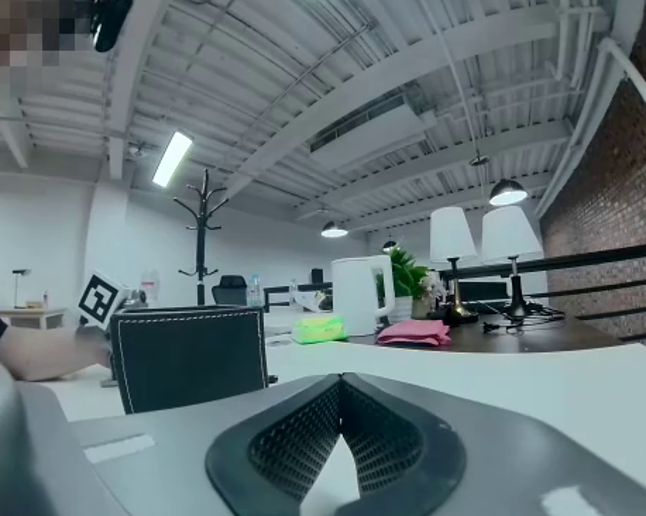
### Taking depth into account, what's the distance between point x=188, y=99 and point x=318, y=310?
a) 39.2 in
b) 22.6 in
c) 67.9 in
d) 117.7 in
d)

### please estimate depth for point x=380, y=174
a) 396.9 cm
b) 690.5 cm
a)

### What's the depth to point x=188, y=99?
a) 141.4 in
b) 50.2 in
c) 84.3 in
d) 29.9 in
c)

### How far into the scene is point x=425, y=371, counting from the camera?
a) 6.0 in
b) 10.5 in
b)

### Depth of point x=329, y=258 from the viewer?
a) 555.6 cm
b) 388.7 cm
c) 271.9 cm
a)

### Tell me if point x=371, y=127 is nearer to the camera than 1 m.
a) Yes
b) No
b)

